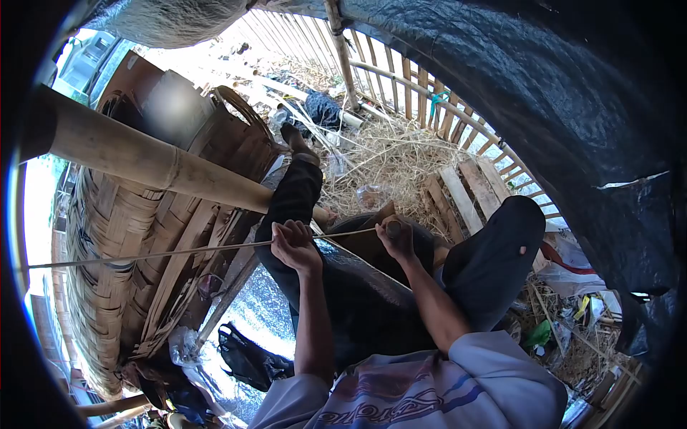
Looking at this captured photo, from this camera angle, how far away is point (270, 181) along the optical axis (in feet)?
4.709

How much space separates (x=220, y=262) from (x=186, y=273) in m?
0.192

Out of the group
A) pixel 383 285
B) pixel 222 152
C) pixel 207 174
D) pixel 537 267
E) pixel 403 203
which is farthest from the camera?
pixel 403 203

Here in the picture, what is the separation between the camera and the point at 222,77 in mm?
1834

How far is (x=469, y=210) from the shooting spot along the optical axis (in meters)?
0.814

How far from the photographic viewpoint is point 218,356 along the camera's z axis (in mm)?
601

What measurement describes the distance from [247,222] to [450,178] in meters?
0.830

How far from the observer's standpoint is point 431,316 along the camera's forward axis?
0.386m

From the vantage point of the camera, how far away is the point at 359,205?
1.146 m

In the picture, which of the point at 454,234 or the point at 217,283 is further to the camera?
the point at 454,234

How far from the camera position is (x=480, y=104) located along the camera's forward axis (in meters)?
0.557

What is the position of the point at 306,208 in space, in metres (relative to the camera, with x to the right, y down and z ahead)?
(-0.123, -0.007, 0.587)

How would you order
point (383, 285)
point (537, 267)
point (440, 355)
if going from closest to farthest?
point (440, 355), point (383, 285), point (537, 267)

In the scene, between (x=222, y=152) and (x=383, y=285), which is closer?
(x=222, y=152)

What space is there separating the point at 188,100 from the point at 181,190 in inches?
29.52

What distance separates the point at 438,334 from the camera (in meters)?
0.355

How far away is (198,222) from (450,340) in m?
0.700

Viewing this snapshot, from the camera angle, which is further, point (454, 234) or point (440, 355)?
point (454, 234)

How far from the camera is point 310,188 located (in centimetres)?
65.1

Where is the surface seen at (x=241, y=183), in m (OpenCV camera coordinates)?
(-0.268, -0.066, 0.487)

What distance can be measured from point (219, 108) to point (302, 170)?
33.9 cm

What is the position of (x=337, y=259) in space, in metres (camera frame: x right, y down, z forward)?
(-0.039, 0.138, 0.619)

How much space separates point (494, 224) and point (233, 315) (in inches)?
33.46
